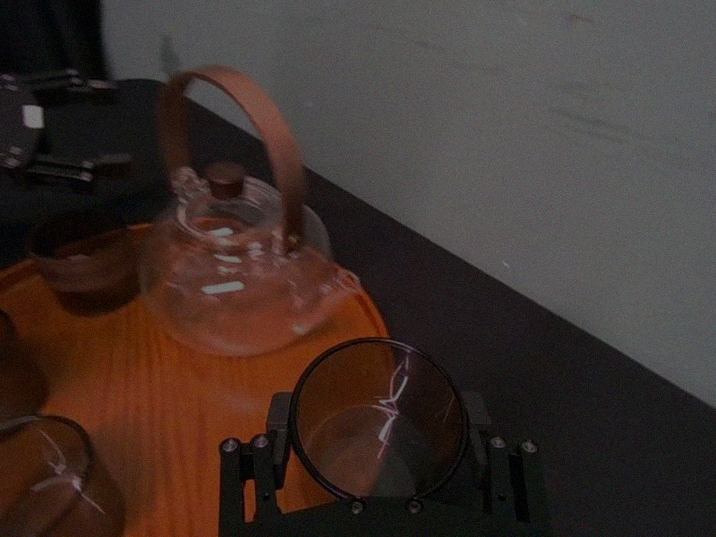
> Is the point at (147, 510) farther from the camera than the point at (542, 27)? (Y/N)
N
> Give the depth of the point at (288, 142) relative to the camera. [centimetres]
24.2
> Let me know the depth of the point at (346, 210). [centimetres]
49.8
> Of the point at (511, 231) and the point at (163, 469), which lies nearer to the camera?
point at (163, 469)
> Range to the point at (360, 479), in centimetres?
18.6
